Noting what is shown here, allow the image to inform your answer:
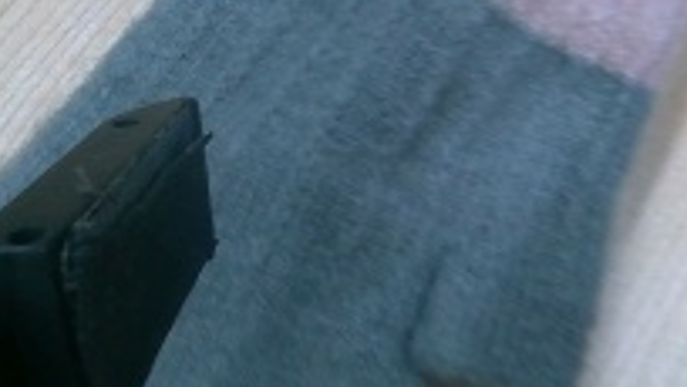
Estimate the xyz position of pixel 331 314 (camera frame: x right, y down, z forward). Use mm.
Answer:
(-2, 22, 136)

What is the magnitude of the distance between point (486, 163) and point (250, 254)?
1.83 inches

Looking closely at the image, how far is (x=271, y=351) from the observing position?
0.136m

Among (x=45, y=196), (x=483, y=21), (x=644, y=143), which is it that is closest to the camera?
(x=45, y=196)

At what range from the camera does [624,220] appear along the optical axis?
0.498 ft

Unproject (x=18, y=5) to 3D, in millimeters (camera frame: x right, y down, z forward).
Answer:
(-71, -42, 170)

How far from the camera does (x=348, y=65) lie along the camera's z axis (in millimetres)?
135

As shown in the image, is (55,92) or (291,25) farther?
(55,92)

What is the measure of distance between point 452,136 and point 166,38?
61 mm

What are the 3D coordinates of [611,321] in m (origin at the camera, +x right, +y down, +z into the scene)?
(0.055, 0.026, 0.146)

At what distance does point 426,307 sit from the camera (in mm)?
134

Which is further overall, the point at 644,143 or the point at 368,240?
the point at 644,143

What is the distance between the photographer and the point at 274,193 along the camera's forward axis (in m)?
0.137

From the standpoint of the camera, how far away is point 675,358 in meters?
0.143

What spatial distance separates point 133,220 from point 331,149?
0.058m

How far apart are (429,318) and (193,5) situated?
7.7cm

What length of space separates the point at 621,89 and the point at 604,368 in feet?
0.184

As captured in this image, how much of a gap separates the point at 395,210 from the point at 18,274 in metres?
0.076

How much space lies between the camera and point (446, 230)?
0.135 m

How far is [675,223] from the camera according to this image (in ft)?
0.495

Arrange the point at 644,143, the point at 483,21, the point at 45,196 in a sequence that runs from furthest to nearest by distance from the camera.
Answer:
1. the point at 644,143
2. the point at 483,21
3. the point at 45,196

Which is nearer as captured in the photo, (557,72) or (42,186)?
(42,186)

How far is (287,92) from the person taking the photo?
0.138m
